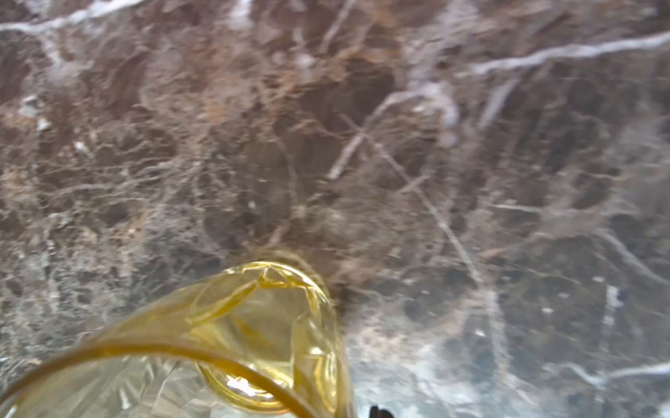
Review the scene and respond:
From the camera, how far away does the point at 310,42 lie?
6.04 inches

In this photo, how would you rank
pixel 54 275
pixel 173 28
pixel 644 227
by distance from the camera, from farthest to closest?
pixel 54 275
pixel 173 28
pixel 644 227

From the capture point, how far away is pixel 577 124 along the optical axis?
0.447ft

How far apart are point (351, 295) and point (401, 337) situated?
2.7cm

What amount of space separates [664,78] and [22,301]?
0.299 m

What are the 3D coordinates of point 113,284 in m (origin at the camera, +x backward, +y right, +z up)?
(-0.181, -0.107, -0.035)

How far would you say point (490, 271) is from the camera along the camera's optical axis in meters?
0.147

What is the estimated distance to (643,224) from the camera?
0.440 feet

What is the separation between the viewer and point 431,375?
0.155 metres

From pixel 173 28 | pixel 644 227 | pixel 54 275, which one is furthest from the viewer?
pixel 54 275

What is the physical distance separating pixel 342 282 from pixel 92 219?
123mm

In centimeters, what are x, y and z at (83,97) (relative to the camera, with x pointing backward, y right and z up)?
(-17.6, -11.5, 4.8)

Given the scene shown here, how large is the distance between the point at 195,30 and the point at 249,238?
87mm

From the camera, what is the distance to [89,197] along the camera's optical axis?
18.0cm

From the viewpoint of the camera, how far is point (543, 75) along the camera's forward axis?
0.137 metres

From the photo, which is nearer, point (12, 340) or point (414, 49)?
point (414, 49)

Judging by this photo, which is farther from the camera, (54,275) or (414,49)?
(54,275)

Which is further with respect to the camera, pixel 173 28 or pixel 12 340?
pixel 12 340

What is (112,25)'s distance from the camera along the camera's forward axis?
170 millimetres

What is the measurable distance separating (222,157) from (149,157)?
0.117 ft

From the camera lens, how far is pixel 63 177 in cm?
18.1

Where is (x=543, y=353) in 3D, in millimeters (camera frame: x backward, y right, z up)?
(-145, 86, -56)

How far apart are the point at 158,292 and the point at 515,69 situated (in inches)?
7.09
